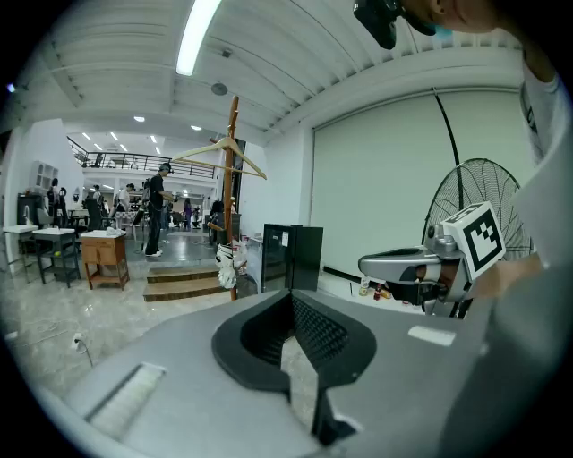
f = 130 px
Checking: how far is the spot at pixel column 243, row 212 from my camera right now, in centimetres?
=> Around 326.0 centimetres
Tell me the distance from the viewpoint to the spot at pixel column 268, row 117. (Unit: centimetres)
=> Around 200.0 centimetres
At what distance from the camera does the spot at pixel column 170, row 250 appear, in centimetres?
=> Around 226.5 centimetres
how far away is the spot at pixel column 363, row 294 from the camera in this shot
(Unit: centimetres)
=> Around 115.9 centimetres
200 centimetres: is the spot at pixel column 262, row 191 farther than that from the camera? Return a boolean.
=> True
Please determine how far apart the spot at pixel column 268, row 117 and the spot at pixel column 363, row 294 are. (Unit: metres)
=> Around 2.955 metres
